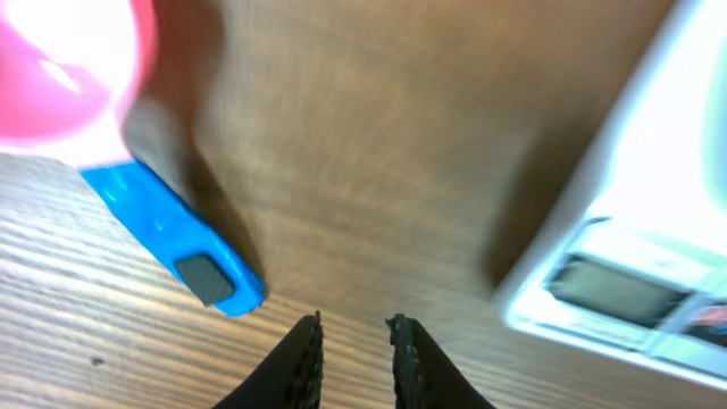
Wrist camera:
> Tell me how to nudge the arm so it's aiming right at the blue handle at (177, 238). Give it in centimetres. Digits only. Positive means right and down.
[-6.7, -0.3]
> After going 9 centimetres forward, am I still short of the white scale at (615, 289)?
no
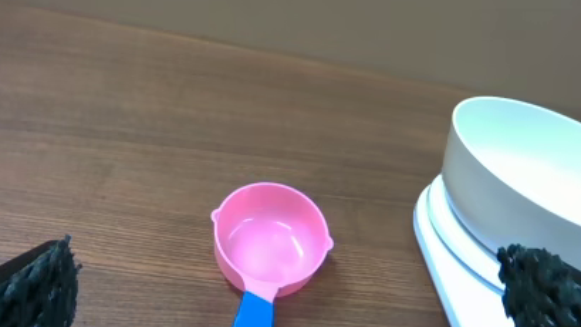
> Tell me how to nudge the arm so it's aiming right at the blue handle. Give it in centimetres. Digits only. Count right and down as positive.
[-2.4, 14.1]
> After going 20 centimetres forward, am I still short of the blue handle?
no
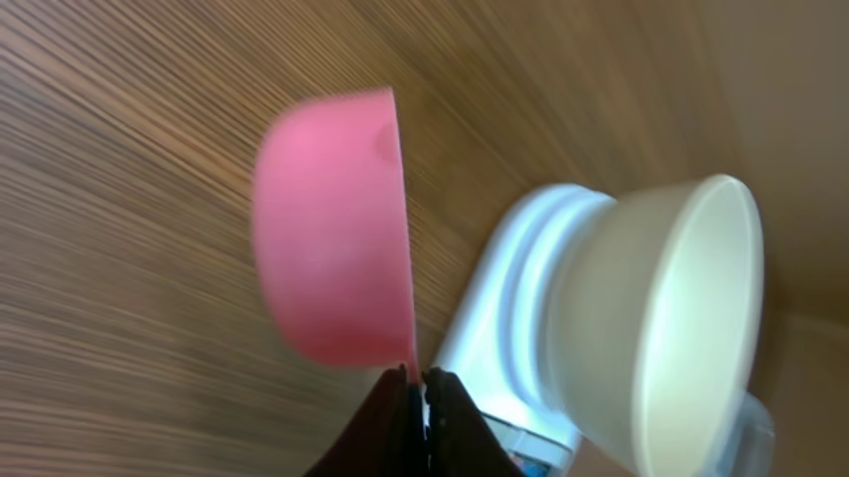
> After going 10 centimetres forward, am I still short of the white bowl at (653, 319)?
no
